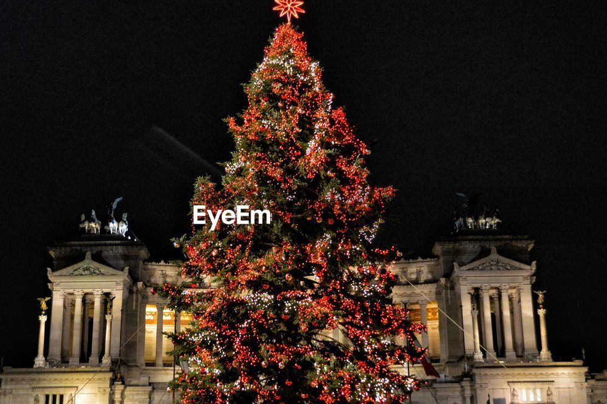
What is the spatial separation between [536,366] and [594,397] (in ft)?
16.8

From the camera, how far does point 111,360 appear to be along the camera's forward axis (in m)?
72.8

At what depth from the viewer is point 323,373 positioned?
32799 millimetres

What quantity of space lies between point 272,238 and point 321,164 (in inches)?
143

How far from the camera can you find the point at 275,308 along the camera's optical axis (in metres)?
34.2

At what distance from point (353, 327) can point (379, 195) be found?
579 centimetres

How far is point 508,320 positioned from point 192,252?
45464mm

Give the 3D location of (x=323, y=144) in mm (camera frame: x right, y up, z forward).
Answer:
(840, 2395, 37177)

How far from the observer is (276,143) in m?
37.1

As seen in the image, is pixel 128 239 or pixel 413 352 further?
pixel 128 239

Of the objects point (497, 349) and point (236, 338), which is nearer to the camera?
point (236, 338)

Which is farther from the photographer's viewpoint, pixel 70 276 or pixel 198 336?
pixel 70 276

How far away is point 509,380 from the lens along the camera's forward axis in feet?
228

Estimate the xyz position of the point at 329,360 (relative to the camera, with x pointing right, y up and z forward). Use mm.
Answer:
(989, -5933, 33433)

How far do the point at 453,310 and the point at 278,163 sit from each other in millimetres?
43782

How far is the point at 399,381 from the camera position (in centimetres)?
3405

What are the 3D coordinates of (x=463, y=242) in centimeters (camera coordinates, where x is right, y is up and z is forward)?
(1380, -349, 7720)

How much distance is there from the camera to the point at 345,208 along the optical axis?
35.9m

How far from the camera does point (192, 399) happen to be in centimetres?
3360

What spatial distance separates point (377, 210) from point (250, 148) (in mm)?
5925

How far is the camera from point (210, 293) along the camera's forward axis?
35.4 m
